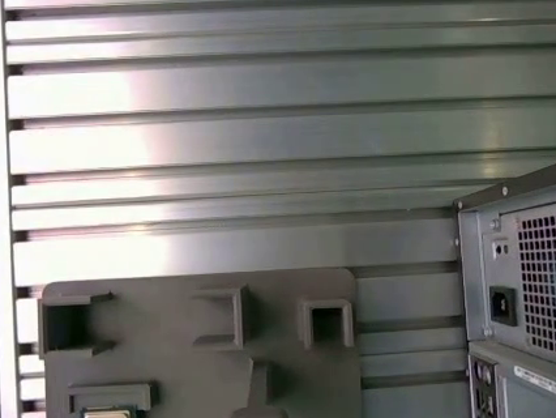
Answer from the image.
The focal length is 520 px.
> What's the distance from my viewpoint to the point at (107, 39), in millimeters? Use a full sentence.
In camera coordinates, the point at (107, 39) has a depth of 386 millimeters.
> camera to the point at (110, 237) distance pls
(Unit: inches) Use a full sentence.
From the lens, the point at (110, 237) is about 14.6 inches away.
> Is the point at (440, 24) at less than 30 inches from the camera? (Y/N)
Y.
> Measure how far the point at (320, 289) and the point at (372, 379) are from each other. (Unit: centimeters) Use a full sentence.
Measured in 3D, the distance from the point at (320, 289) to the point at (372, 379) is 7.6 centimeters.
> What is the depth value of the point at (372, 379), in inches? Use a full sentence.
Seen from the camera, the point at (372, 379) lies at a depth of 14.3 inches.
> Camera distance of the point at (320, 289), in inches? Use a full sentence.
Looking through the camera, the point at (320, 289) is about 14.2 inches away.
